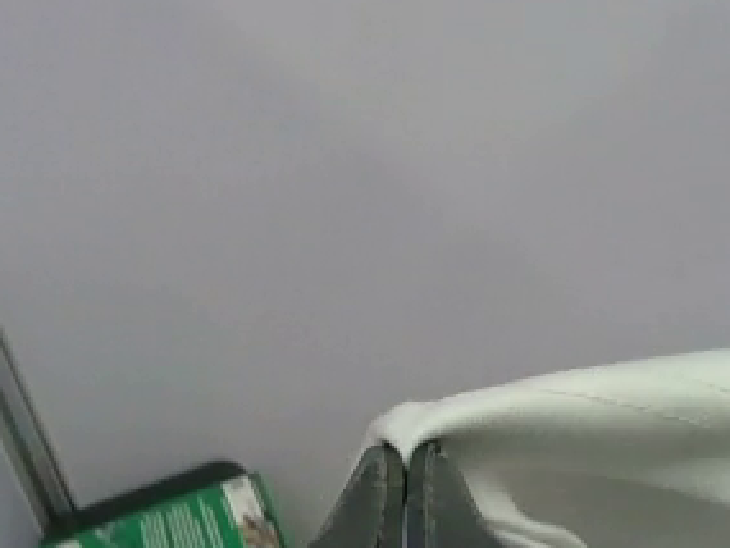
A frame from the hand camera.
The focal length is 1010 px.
What is the Euclidean distance between the surface at (336, 62) and the surface at (551, 6) (inches)? A rough figure will do. Answer: about 7 inches
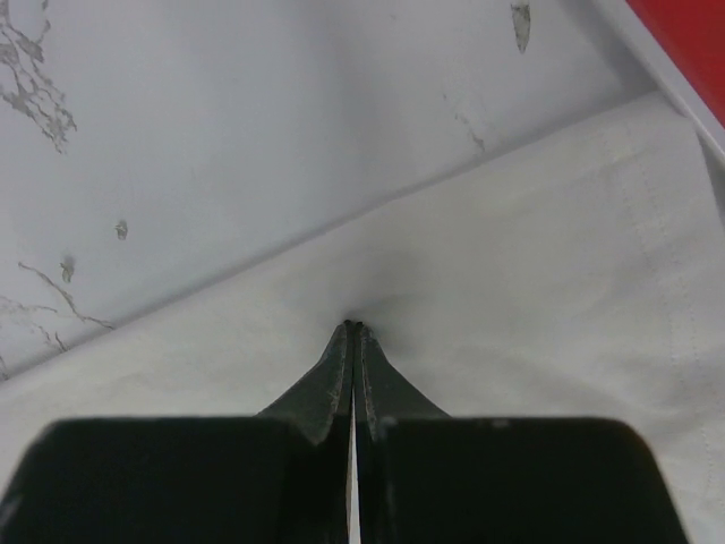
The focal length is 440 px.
What is the Euclidean distance between the surface at (468, 319) and the surface at (694, 342) (inches)? A rough figure will do. Answer: about 3 inches
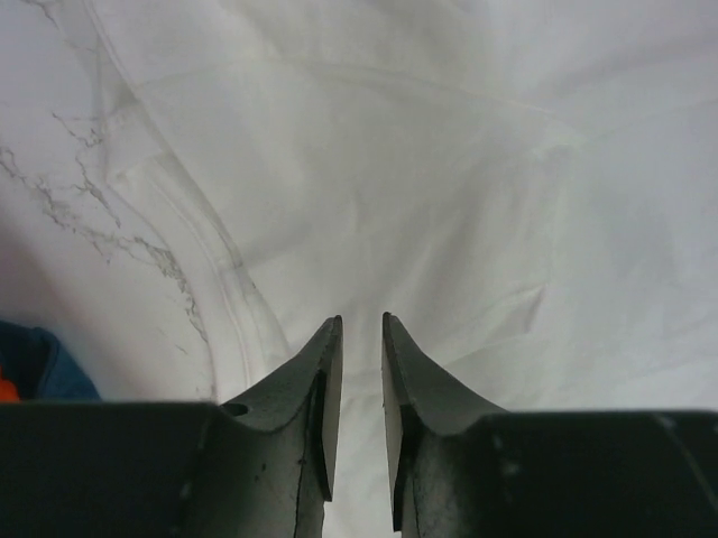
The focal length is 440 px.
What is the Euclidean distance between the surface at (666, 364) and the surface at (223, 132) (inches)? A rough figure will do. Answer: about 11 inches
